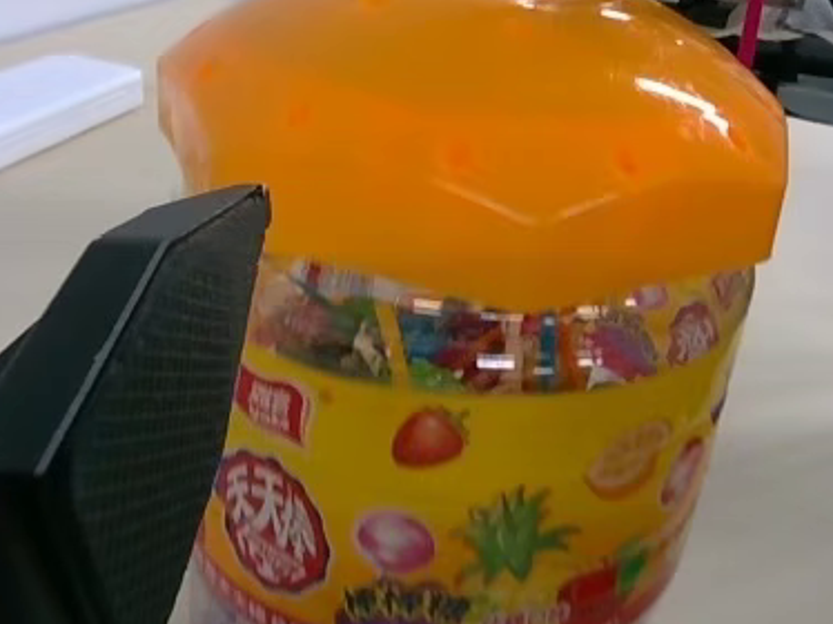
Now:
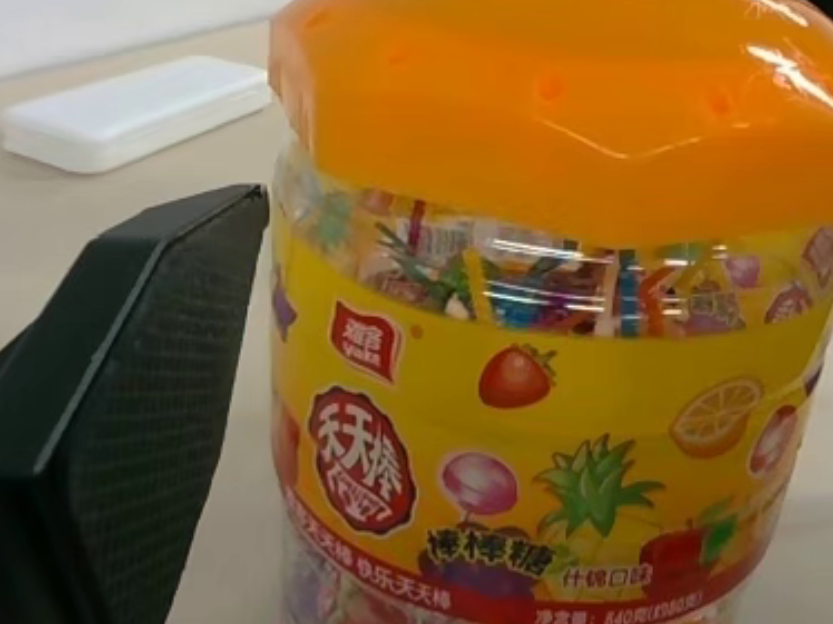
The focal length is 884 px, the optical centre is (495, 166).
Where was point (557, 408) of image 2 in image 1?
[472, 465]
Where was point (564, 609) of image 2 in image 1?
out of view
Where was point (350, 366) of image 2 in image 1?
[258, 430]
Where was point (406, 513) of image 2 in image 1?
[321, 573]
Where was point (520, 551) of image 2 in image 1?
[438, 603]
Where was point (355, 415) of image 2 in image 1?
[264, 478]
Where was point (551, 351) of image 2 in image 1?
[464, 410]
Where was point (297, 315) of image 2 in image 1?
hidden
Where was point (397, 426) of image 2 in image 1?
[309, 489]
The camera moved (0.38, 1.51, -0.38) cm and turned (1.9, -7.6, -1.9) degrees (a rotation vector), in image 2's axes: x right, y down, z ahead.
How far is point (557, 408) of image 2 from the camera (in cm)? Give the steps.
Same point in image 1: (472, 465)
Lens distortion: small
Corrected for the turn = (472, 465) rotated by (-1.9, 7.6, 1.9) degrees = (579, 501)
Disparity in y = 501 - 408 = 93 px
Pixels from centre = 501 - 166 = 335 px
Depth = (focal length * move down - pixels from centre * move ahead) / disparity = (884 * 1.51 - 335 * (-0.38)) / 93 = (1334.84 - (-127.3)) / 93 = 1462.14 / 93 = 15.7 cm
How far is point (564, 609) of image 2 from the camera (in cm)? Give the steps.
Same point in image 1: out of view, so can't triangulate
Depth: about 17.6 cm
